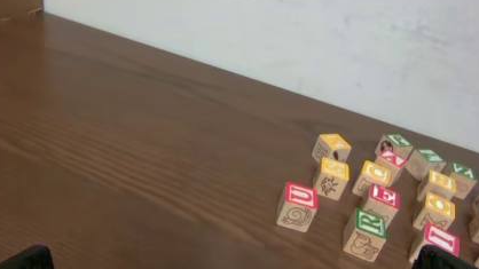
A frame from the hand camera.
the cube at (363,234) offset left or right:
0.116 m to the right.
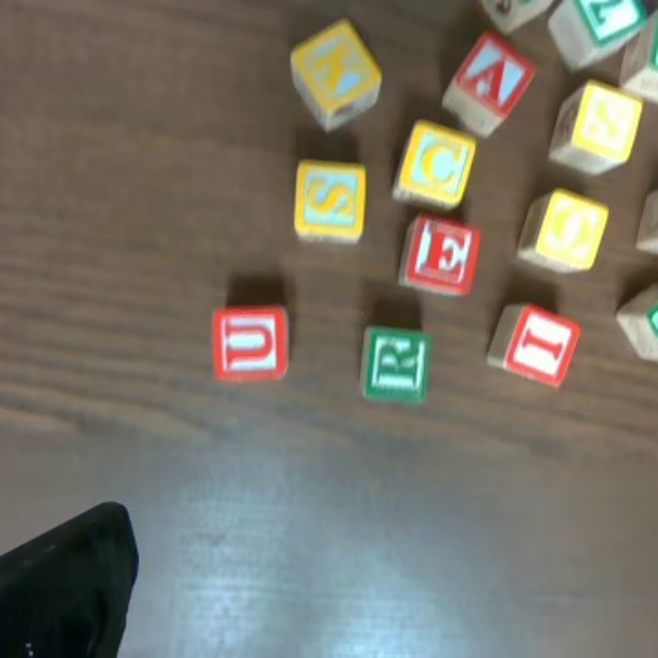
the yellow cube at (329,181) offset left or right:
0.038 m to the left.
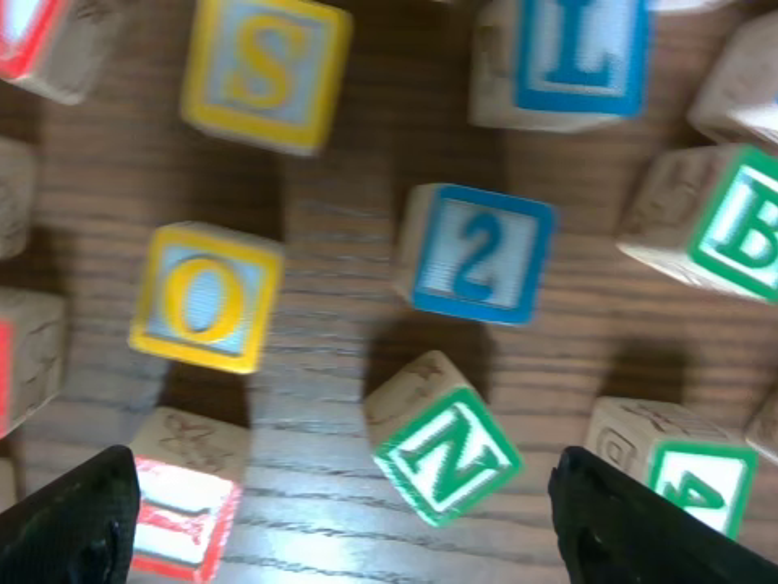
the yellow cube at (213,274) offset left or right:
0.028 m to the left.
